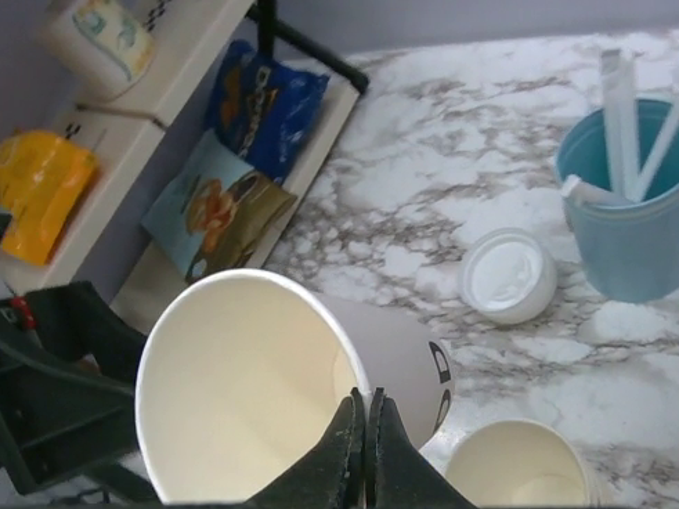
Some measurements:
Input: Check whether the white lid measures more than 7 cm from side to side. Return a boolean.
Output: true
Input: i need the depth for the white lid
Output: 55.4 cm
Input: Checking: how far is the yellow pouch located at 38,172 from my camera right now?
Output: 53.2 cm
